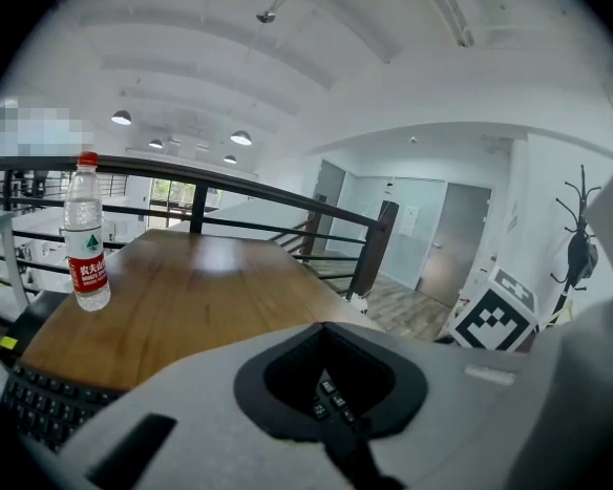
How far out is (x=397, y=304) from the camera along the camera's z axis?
2.11 m

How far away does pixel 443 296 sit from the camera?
2.37 metres

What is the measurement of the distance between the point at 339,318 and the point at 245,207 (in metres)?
2.13

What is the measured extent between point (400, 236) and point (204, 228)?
3.61 meters

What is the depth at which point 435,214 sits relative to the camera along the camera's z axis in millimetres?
2611

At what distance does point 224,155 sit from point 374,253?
6170 mm

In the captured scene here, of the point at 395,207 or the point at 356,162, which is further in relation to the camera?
the point at 356,162

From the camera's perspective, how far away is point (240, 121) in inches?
153.47

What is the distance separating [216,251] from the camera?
517mm

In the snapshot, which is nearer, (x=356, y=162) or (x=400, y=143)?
(x=400, y=143)

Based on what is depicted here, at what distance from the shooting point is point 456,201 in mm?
2290

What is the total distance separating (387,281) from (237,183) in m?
3.33

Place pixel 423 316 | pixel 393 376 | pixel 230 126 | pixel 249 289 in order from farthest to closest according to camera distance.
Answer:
pixel 230 126 → pixel 423 316 → pixel 249 289 → pixel 393 376

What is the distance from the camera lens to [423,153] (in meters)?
2.54

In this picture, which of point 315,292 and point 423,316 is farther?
point 423,316

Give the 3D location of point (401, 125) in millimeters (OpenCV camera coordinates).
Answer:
(1057, -1387, 1378)

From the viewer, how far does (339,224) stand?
4.37m

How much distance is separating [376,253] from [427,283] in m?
2.08

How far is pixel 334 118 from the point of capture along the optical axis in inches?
93.91

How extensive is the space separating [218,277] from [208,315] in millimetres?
143

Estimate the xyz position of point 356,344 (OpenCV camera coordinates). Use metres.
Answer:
(0.025, 0.051, 0.071)

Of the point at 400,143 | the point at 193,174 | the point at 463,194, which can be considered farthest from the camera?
the point at 400,143

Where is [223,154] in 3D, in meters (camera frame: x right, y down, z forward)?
(-3.125, -3.323, 5.135)
